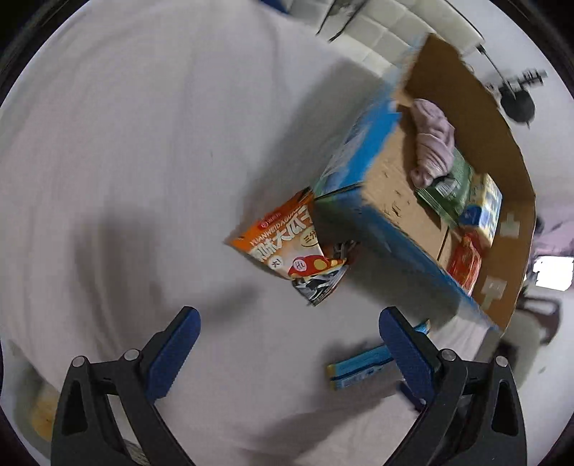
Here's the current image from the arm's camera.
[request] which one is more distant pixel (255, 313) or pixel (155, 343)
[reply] My answer is pixel (255, 313).
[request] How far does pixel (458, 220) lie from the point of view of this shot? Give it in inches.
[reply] Somewhere near 9.4 in.
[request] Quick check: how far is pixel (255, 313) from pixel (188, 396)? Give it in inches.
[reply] Around 5.1 in, point to point.
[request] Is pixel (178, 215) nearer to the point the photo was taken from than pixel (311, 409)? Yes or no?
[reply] yes
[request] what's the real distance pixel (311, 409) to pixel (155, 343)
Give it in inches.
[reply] The distance is about 9.1 in.
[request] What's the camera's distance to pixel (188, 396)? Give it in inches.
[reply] It's roughly 6.8 in from the lens.
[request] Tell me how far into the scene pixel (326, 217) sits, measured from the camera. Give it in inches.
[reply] Pixel (326, 217) sits about 7.8 in away.
